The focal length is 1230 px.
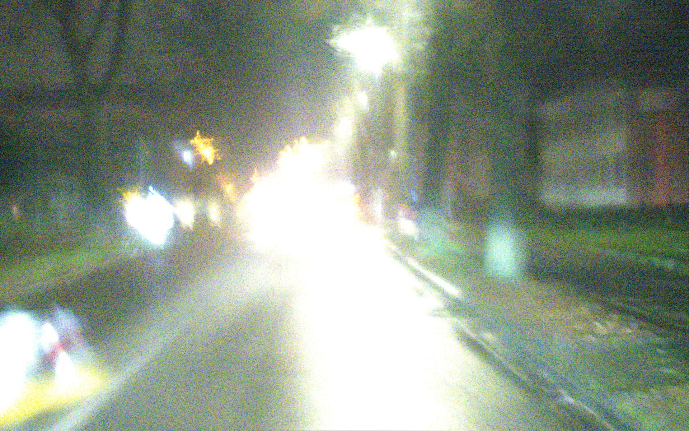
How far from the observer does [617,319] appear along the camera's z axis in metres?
12.8

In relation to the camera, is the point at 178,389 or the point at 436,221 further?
the point at 436,221

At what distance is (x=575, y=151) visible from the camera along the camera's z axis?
7545 centimetres

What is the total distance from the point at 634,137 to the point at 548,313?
49123mm

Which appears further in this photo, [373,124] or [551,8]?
[373,124]

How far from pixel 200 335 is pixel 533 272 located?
22.6 ft

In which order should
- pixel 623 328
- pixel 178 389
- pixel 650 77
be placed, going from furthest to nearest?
pixel 650 77 > pixel 623 328 > pixel 178 389

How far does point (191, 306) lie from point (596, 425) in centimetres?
863

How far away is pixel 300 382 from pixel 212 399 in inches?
44.3

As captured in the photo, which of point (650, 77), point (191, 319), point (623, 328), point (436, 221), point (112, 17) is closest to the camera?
point (623, 328)

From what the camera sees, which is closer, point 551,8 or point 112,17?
point 551,8

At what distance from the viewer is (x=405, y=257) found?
27.7 meters

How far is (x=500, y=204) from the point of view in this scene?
1814 centimetres

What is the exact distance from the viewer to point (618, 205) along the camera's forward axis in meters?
59.1

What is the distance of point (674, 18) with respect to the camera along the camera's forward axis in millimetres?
27397

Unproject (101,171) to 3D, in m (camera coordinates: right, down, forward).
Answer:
(-6.16, -1.00, 31.48)

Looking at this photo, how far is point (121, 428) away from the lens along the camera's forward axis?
765cm

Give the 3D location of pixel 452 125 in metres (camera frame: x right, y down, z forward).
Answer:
(2.56, -1.98, 28.63)

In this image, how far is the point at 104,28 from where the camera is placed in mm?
31448

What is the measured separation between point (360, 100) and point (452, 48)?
37.0 metres

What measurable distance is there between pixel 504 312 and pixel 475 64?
1515 cm

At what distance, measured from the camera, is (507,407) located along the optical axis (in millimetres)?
8622

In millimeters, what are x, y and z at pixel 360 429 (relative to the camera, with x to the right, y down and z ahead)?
(121, 1405, 7960)
